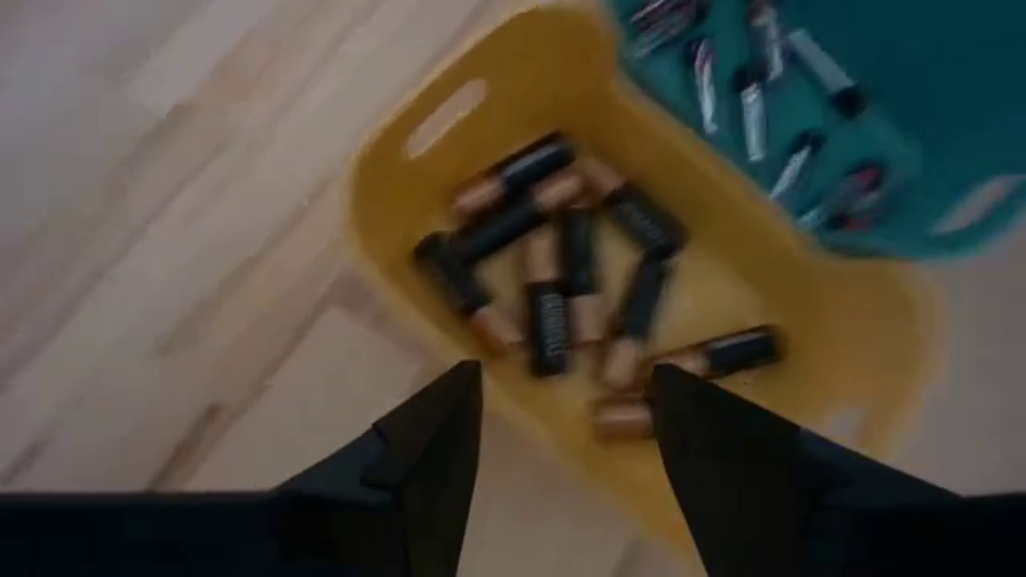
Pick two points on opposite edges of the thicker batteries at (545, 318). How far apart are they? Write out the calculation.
Actual size ≈ 5.4 cm
Edges: (538, 230), (551, 375)
Size in the image = √((551 − 538)² + (375 − 230)²) = 146 px
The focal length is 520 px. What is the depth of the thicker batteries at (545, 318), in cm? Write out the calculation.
Depth = focal length × actual size / size in the image = 520 × 5.4 / 146 = 19.2 cm
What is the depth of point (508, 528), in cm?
17.6
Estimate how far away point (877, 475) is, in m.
0.06
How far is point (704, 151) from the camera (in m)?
0.18
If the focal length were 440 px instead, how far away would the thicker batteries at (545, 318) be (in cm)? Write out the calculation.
Depth = focal length × actual size / size in the image = 440 × 5.4 / 146 = 16.3 cm
